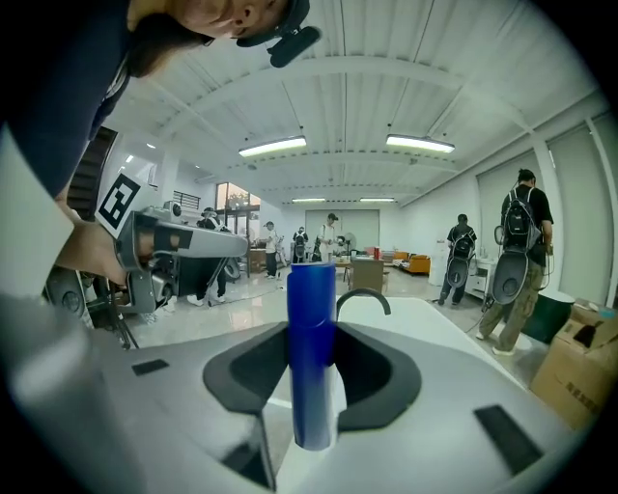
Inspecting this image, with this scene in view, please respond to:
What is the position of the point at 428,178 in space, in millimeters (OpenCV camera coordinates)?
(3460, -2121, 3320)

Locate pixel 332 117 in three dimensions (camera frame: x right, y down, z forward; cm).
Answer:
(35.2, -206.5, 178.3)

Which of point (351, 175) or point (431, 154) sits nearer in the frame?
point (431, 154)

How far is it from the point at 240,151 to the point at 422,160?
12.091ft

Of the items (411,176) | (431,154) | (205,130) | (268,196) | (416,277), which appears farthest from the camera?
(268,196)

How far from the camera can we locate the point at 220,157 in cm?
269.5

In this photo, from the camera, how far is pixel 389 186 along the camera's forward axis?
435.1cm

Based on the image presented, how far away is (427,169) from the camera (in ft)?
9.468

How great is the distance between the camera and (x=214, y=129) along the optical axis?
5.558 ft

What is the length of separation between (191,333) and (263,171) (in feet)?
12.558

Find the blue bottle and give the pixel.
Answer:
(312, 357)

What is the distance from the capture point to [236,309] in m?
2.063

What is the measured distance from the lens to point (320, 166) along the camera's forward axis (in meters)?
3.387

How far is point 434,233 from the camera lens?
12.443 ft

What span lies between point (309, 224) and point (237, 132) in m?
4.274

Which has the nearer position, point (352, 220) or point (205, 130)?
point (205, 130)

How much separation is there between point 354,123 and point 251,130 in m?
1.751

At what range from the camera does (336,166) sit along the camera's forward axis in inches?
132.59
